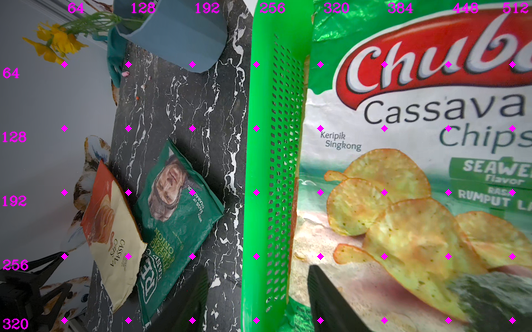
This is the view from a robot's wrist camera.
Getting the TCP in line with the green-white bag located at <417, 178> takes 4 inches right and 1 inch up.
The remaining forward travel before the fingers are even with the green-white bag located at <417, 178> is 2 inches.
